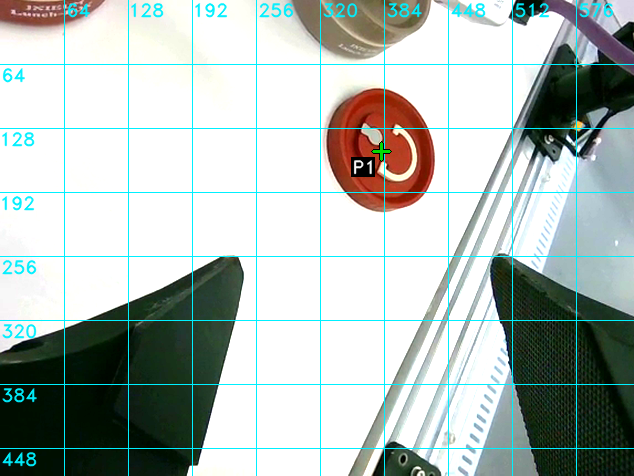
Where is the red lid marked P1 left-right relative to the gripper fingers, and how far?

Right: 0.016 metres.

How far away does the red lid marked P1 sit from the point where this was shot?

0.398 metres.

